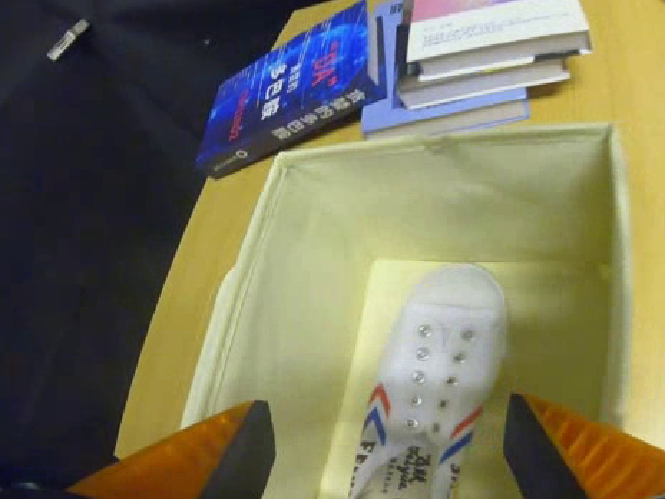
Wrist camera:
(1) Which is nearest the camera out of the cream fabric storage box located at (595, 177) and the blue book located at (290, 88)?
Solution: It looks like the cream fabric storage box is nearer.
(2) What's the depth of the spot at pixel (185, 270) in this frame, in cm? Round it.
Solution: It's 54 cm away.
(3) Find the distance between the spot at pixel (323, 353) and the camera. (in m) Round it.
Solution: Estimated at 0.33 m.
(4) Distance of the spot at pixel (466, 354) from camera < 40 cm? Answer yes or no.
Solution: yes
